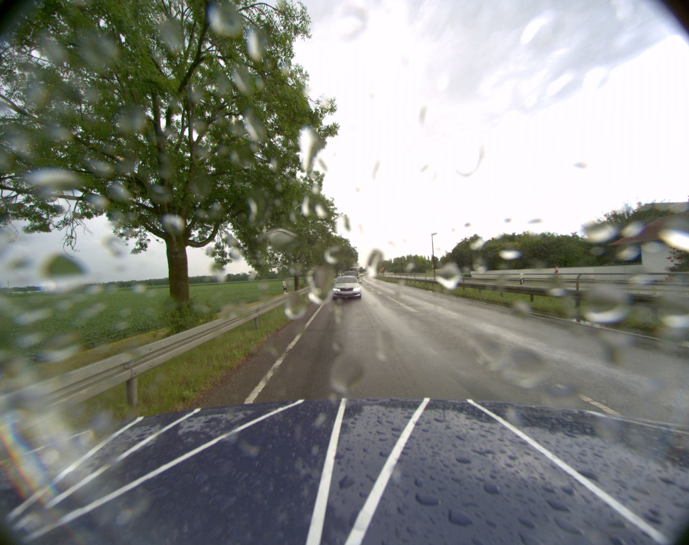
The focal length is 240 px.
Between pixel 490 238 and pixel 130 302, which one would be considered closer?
pixel 130 302

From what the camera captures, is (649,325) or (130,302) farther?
(130,302)

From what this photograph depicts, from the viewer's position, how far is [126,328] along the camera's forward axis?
1404 centimetres

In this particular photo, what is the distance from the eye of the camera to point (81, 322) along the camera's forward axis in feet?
62.3

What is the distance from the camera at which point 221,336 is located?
469 centimetres

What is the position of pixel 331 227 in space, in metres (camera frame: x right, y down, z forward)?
(-1.44, -5.18, 28.06)

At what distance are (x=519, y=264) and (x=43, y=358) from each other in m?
35.4

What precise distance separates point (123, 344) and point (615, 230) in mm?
36513

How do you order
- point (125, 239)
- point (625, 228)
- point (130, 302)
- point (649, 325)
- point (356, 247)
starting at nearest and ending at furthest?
point (649, 325), point (125, 239), point (625, 228), point (130, 302), point (356, 247)

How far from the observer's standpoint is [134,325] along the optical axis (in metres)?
15.0

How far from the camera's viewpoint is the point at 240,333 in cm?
655

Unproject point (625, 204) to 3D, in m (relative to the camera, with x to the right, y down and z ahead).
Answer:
(26.36, -6.39, 22.96)

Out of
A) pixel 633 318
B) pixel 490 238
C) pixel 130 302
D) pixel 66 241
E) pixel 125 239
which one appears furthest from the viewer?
pixel 490 238

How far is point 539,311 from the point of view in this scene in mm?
8725

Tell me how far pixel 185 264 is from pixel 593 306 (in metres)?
13.3

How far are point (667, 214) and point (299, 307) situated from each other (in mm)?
29756

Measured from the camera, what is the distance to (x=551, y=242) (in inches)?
907

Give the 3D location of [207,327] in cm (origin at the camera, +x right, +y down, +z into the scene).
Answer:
(-522, 210, 928)

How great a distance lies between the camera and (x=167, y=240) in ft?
26.5

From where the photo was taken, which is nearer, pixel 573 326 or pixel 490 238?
pixel 573 326

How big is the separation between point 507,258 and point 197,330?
1218 inches

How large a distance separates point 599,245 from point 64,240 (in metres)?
37.2

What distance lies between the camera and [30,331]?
15792 millimetres
